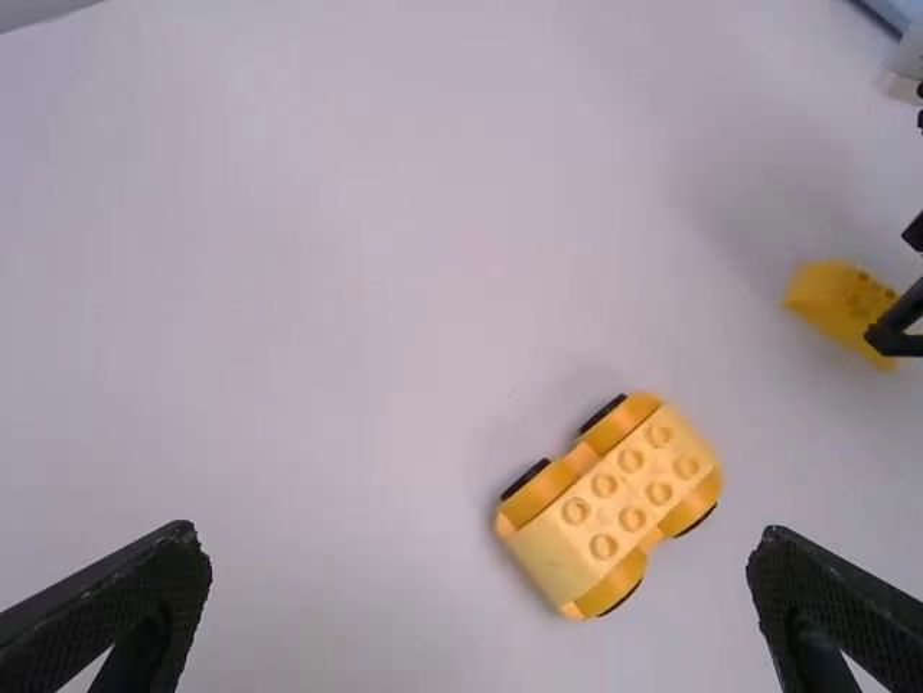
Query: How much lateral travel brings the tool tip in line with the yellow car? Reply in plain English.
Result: Measured left/right from the fingertips, the yellow car sits 5.3 cm right.
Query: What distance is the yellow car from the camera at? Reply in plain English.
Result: As far as I can tell, the yellow car is 21.5 cm from the camera.
